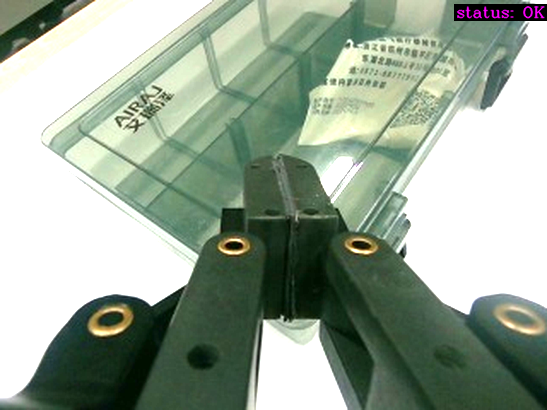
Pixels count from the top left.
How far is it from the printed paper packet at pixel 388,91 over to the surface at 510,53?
5.1cm

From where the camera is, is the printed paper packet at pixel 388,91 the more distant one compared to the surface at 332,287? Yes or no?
yes

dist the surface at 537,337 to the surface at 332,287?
3.7cm

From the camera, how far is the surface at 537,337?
6.0cm

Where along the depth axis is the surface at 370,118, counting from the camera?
17.3cm

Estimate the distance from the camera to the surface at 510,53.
16.3cm

